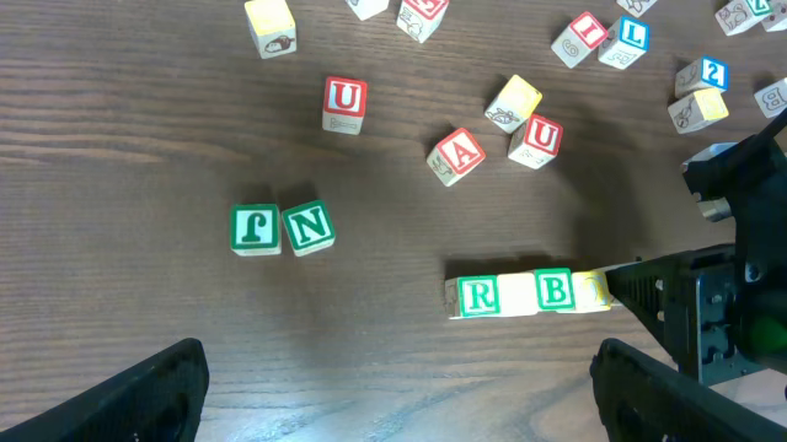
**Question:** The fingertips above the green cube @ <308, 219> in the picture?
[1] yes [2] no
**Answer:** 2

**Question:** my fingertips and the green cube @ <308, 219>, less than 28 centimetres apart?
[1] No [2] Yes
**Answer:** 2

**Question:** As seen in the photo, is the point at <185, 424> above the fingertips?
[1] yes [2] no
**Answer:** 2

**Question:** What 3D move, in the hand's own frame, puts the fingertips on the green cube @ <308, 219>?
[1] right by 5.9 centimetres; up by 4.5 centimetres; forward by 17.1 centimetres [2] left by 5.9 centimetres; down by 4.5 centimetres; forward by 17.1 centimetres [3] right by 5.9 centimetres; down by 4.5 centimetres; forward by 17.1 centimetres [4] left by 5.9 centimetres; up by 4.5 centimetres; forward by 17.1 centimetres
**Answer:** 2

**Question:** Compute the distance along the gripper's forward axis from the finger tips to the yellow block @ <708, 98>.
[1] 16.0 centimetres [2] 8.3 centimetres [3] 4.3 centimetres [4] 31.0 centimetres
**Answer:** 4

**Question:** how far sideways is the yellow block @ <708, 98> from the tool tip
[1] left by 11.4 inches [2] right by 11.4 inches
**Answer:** 2

